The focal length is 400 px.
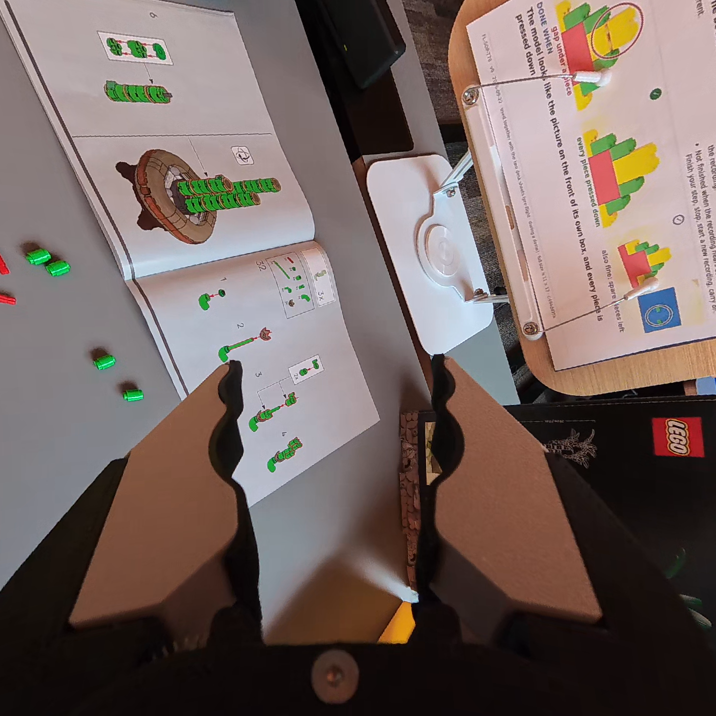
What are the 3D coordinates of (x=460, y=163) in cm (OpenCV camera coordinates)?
(10.3, -19.1, 43.4)

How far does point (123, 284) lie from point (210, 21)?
0.242 m

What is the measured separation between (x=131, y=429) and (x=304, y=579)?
0.645ft

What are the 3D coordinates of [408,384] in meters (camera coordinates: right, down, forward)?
(0.057, 0.035, 0.456)

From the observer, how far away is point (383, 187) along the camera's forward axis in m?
0.468

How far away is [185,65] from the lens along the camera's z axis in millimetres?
340

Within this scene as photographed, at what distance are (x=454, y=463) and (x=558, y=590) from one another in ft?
0.106

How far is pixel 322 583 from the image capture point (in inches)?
13.72

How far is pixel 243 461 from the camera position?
32.0 centimetres

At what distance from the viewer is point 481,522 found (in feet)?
0.240

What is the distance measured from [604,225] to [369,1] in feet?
0.988

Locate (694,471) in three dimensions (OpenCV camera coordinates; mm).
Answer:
(209, 73, 253)

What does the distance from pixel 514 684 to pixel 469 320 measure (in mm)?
516

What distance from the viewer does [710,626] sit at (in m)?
0.238

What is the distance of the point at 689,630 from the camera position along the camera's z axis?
5.7cm

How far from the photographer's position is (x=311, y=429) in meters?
0.366

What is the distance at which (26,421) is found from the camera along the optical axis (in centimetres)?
23.5
